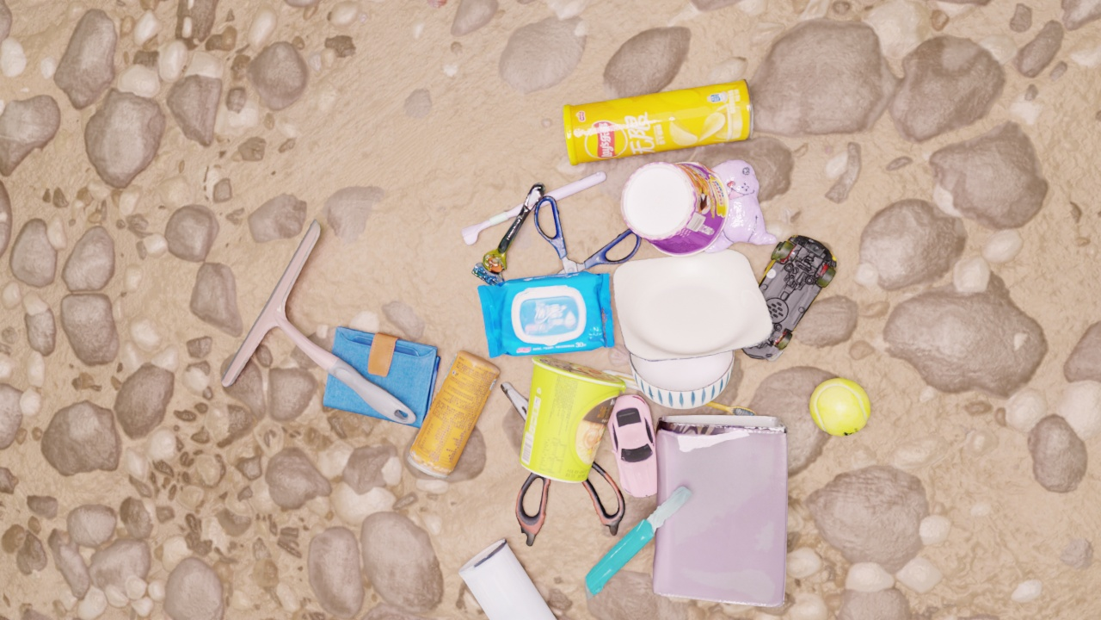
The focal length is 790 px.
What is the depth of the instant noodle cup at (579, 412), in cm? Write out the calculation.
Opposite edges: (581, 365), (550, 479)
Actual size across the view ≈ 13.4 cm
Size in the image = √((581 − 550)² + (479 − 365)²) = 118 px
Depth = focal length × actual size / size in the image = 790 × 13.4 / 118 = 89.7 cm
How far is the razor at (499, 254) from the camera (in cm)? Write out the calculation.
Opposite edges: (544, 186), (478, 278)
Actual size across the view ≈ 13.6 cm
Size in the image = √((544 − 478)² + (278 − 186)²) = 113 px
Depth = focal length × actual size / size in the image = 790 × 13.6 / 113 = 95.1 cm
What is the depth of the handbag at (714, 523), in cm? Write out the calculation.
Opposite edges: (720, 414), (720, 603)
Actual size across the view ≈ 21.1 cm
Size in the image = 603 − 414 = 189 px
Depth = focal length × actual size / size in the image = 790 × 21.1 / 189 = 88.2 cm
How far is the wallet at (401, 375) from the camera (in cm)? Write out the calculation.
Opposite edges: (327, 377), (432, 399)
Actual size across the view ≈ 13.1 cm
Size in the image = √((432 − 327)² + (399 − 377)²) = 107 px
Depth = focal length × actual size / size in the image = 790 × 13.1 / 107 = 96.7 cm
